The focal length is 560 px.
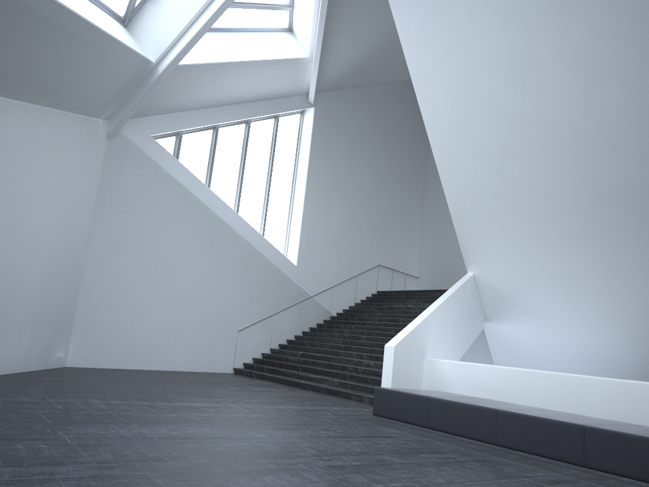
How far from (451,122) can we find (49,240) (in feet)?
29.9

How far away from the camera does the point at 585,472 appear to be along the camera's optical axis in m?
6.05

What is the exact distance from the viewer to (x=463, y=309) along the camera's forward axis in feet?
52.8

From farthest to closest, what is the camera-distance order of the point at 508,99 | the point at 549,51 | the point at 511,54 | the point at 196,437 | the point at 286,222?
the point at 286,222, the point at 508,99, the point at 511,54, the point at 549,51, the point at 196,437

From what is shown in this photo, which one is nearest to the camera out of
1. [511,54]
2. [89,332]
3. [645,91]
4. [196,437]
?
[196,437]

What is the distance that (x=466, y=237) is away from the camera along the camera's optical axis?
15.9 metres

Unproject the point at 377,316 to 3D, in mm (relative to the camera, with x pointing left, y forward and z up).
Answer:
(-1820, 19330, -2518)

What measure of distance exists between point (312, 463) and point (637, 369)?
1196cm

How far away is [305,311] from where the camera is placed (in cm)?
1978

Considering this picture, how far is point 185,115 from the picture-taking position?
15.9 meters

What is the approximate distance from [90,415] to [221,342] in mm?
9995

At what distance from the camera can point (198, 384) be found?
12164 millimetres

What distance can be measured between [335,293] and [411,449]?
14384mm

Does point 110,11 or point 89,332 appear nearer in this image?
point 110,11

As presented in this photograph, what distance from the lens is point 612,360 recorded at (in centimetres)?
1473

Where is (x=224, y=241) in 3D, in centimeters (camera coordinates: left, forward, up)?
(302, 1689, 7)

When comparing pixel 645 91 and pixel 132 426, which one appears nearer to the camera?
pixel 132 426

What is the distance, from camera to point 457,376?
12.4 metres

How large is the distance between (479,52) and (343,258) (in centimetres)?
1162

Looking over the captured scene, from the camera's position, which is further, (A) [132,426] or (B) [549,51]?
(B) [549,51]

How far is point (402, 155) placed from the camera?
25.4 m

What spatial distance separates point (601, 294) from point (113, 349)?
39.0 feet

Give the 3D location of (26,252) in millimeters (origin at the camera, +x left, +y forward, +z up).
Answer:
(5519, 10425, -159)
